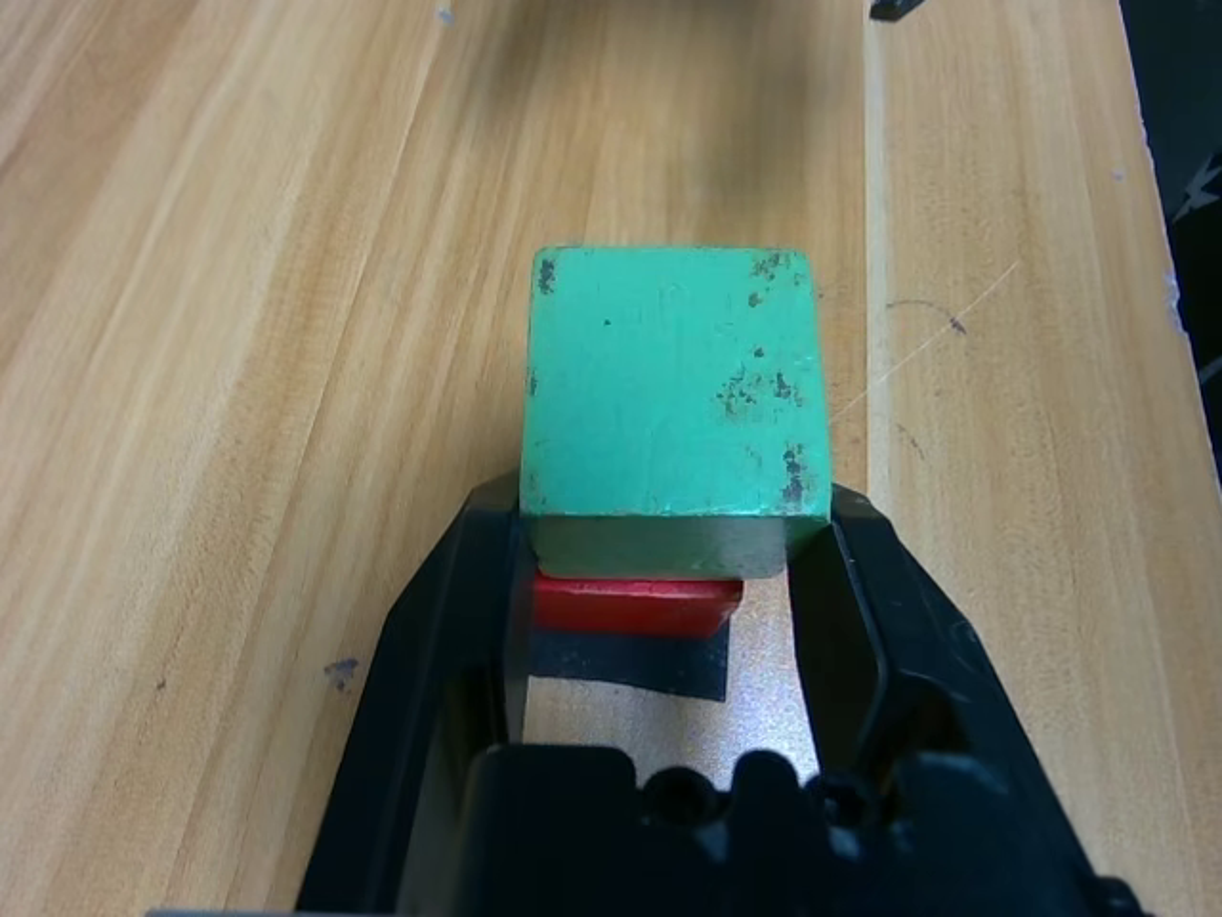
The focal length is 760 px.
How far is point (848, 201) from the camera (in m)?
0.221
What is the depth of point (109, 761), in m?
0.152
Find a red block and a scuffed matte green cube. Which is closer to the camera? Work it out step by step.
Red block: at (608, 606), depth ≈ 13.7 cm
Scuffed matte green cube: at (676, 453), depth ≈ 9.2 cm
Depths: 9.2 < 13.7
Answer: scuffed matte green cube
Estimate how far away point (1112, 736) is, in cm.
16.2
